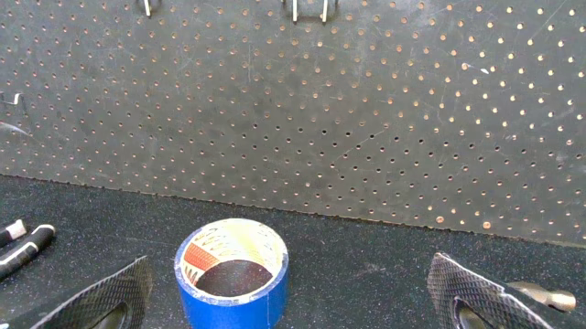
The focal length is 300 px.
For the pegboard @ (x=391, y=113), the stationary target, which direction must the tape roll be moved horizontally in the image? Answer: right
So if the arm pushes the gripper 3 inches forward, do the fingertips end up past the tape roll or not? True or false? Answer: false
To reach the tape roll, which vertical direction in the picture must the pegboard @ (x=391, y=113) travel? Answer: down
